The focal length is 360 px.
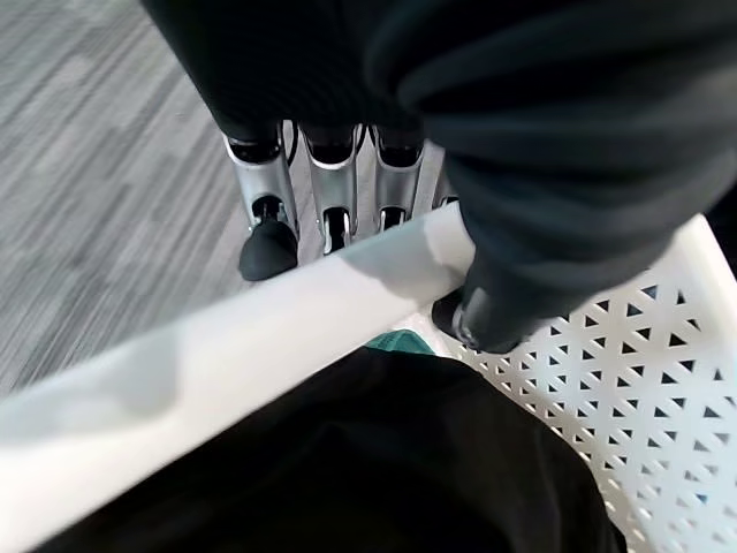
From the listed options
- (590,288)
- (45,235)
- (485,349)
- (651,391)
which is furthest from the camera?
(45,235)

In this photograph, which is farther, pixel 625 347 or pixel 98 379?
pixel 625 347

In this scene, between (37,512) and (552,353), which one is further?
(552,353)

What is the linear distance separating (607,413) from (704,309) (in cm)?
7.4

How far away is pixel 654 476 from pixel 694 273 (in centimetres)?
10.9

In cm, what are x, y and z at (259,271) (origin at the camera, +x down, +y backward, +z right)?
(-0.9, -12.5, -4.1)

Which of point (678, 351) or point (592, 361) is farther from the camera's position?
point (592, 361)

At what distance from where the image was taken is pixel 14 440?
8.1 cm

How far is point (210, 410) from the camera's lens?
0.324 feet

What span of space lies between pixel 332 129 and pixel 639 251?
0.080 m

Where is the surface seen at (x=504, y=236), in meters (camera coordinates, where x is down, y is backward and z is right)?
(-0.011, -0.066, 0.024)

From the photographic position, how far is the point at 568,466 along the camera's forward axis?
0.179 metres

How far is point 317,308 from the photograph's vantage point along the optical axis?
0.106 metres

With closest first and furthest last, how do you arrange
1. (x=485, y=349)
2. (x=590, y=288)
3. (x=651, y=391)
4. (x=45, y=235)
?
(x=590, y=288)
(x=485, y=349)
(x=651, y=391)
(x=45, y=235)

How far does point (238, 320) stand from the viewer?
99mm

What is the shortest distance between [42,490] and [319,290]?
0.262 ft

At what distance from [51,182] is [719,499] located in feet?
2.793

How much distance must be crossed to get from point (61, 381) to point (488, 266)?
0.107 metres

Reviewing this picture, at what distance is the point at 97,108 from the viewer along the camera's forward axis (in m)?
0.650

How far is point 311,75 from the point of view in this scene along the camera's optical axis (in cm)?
7.3

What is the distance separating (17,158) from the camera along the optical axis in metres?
0.576

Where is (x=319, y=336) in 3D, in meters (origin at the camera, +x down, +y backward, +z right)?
(0.012, -0.106, -0.017)

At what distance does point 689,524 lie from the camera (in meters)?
0.171
